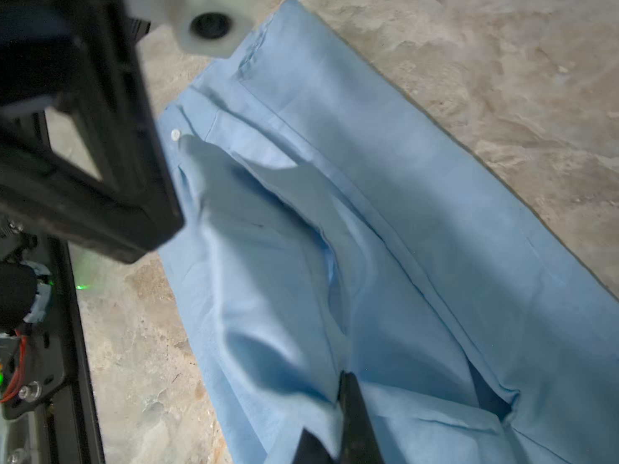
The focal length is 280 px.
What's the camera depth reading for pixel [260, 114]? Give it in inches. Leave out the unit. 11.6
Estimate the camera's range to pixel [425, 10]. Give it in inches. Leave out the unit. 11.1
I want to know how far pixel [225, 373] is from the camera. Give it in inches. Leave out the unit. 8.7
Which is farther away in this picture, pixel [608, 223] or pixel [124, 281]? pixel [124, 281]
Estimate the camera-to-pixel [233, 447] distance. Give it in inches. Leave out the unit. 8.2
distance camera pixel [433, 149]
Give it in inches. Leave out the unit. 8.7
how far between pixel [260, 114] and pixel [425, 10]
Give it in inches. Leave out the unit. 7.9
